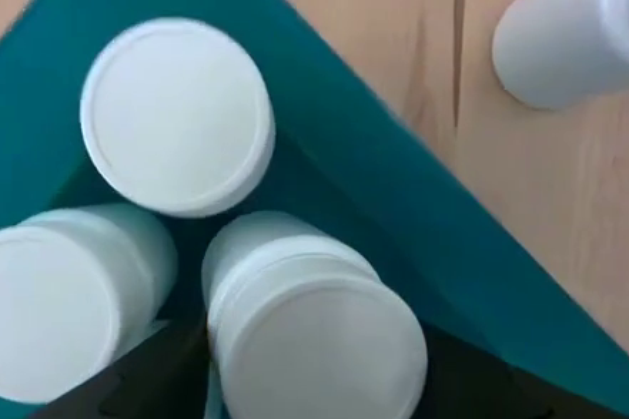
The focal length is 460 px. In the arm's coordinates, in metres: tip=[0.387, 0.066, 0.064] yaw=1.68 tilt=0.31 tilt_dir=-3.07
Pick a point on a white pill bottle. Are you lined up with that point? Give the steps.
White pill bottle: pixel (315, 352)
Spot straight below the gripper: (297, 327)
Offset right in the image ≈ 0.000 m
Offset up in the image ≈ 0.002 m
Image right, in the arm's axes = (cos(yaw), sin(yaw)) = (cos(1.68), sin(1.68)) = (-0.109, 0.994)
Image up, in the arm's axes = (-sin(yaw), cos(yaw)) = (-0.994, -0.109)
Move = offset right × image right + offset up × image up = 0.000 × (-0.109, 0.994) + 0.002 × (-0.994, -0.109) = (-0.002, 0.000) m
Goal = tip + move = (0.387, 0.066) + (-0.002, 0.000) = (0.385, 0.066) m
Length of the move = √((-0.002)² + 0.000²) = 0.002 m
Lined up (within 0.02 m)? 0.002 < 0.02, so yes
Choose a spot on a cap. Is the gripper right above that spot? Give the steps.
Cap: pixel (221, 359)
Spot straight below the gripper: (297, 327)
Offset right in the image ≈ -0.016 m
Offset up in the image ≈ 0.001 m
Image right, in the arm's axes = (cos(yaw), sin(yaw)) = (cos(1.68), sin(1.68)) = (-0.109, 0.994)
Image up, in the arm's axes = (-sin(yaw), cos(yaw)) = (-0.994, -0.109)
Move = offset right × image right + offset up × image up = -0.016 × (-0.109, 0.994) + 0.001 × (-0.994, -0.109) = (0.001, -0.016) m
Goal = tip + move = (0.387, 0.066) + (0.001, -0.016) = (0.388, 0.050) m
Length of the move = √(0.001² + (-0.016)²) = 0.016 m
Lined up (within 0.02 m)? 0.016 < 0.02, so yes
